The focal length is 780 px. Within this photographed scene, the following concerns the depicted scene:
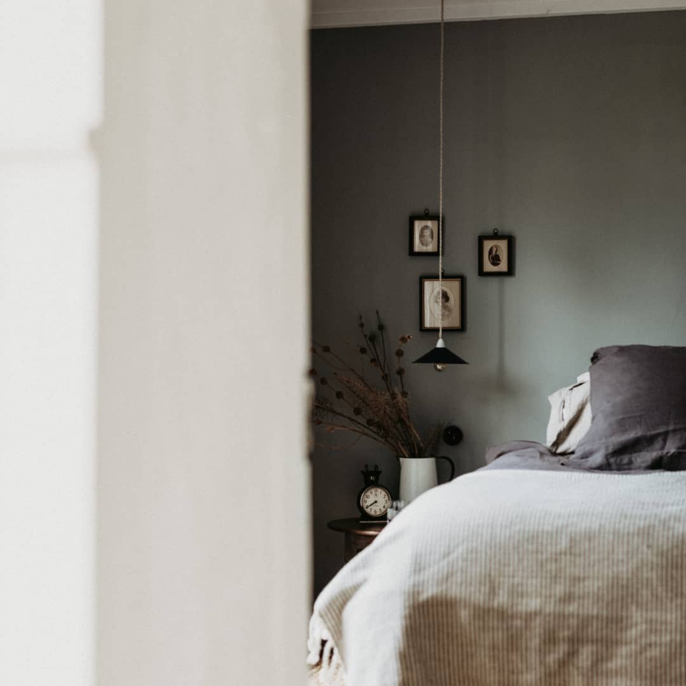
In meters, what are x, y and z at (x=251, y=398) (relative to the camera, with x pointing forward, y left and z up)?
(0.54, 0.06, -0.04)

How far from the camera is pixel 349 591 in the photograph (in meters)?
1.77

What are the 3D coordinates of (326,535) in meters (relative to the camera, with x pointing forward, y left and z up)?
(3.67, 0.08, -0.91)

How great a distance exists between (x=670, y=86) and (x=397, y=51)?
1.26 m

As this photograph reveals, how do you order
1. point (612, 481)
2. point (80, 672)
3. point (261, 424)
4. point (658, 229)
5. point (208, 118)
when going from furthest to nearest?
point (658, 229) > point (612, 481) > point (261, 424) > point (208, 118) > point (80, 672)

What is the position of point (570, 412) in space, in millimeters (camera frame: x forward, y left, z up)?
(3029, -884, -271)

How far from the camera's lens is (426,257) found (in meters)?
3.65

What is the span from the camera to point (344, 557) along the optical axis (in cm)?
346

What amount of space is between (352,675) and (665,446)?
4.26ft

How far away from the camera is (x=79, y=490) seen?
27cm

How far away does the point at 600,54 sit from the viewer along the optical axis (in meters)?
3.57

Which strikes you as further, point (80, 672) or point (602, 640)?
point (602, 640)

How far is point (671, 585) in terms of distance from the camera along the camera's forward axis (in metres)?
1.56

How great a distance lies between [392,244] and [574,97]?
1.07 meters

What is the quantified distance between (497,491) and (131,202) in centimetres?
172

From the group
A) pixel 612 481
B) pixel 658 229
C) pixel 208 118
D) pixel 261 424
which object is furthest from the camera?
pixel 658 229

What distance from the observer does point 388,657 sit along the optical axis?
1.62 meters

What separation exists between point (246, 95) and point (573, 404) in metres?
2.69

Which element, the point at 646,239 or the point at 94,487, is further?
the point at 646,239

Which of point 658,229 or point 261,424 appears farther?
point 658,229

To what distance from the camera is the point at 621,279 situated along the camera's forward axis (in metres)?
3.51

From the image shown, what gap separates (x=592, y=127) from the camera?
357 centimetres

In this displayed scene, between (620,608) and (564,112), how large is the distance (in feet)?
8.58
